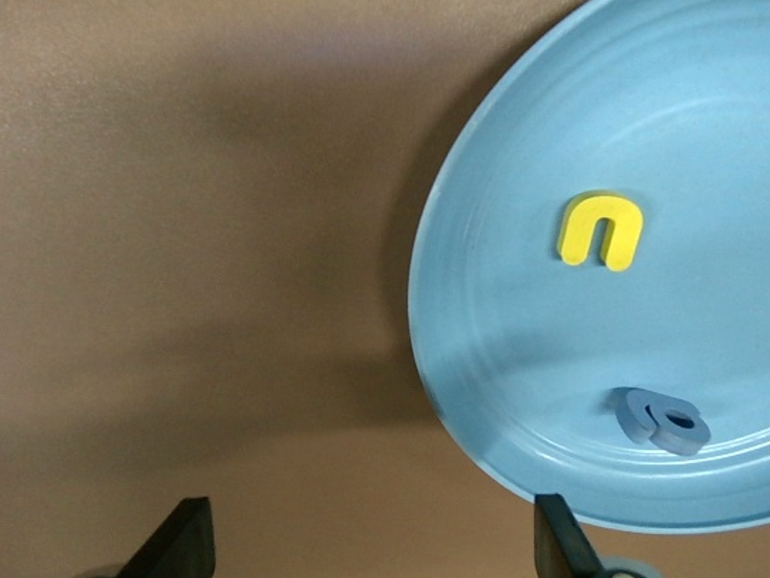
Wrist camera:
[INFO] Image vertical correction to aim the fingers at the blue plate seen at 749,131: up
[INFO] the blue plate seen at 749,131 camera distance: 16.4 cm
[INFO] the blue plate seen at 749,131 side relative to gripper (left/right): right
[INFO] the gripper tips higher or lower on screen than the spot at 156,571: higher
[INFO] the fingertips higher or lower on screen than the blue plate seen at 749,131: lower
